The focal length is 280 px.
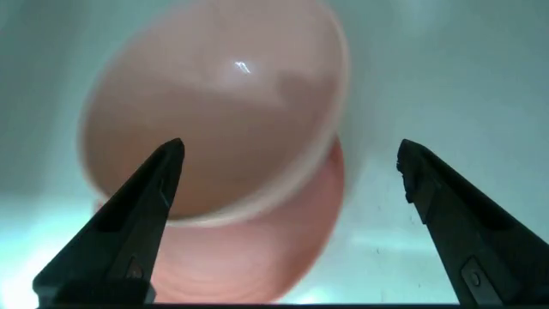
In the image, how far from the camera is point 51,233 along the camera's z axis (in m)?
0.213

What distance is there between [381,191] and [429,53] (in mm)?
94

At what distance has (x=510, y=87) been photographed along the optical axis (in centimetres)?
15.3

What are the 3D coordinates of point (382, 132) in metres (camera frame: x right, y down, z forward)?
(0.067, -0.014, 0.169)

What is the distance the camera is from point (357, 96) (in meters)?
0.182

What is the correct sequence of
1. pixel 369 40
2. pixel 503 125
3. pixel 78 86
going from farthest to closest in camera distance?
pixel 78 86 > pixel 369 40 > pixel 503 125

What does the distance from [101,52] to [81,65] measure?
25mm

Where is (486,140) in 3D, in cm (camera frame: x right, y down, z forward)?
(11.6, -0.8, 14.9)

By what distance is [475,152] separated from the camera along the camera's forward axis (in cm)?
15.1

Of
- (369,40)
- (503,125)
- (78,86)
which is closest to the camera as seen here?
(503,125)

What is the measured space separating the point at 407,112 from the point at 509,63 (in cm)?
6.1

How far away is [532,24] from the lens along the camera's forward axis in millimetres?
164

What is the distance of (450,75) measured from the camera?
0.545ft

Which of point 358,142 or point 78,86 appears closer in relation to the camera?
point 358,142

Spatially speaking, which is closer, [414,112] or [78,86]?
[414,112]

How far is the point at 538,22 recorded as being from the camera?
6.43 inches

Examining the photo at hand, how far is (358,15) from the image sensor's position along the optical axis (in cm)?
21.3

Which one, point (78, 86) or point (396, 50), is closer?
point (396, 50)

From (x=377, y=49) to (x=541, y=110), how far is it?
0.318ft

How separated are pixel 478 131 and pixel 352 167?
0.229 feet

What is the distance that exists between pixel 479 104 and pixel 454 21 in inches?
2.54

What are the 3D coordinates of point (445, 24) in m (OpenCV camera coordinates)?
(0.115, -0.087, 0.183)

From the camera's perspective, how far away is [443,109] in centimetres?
16.1
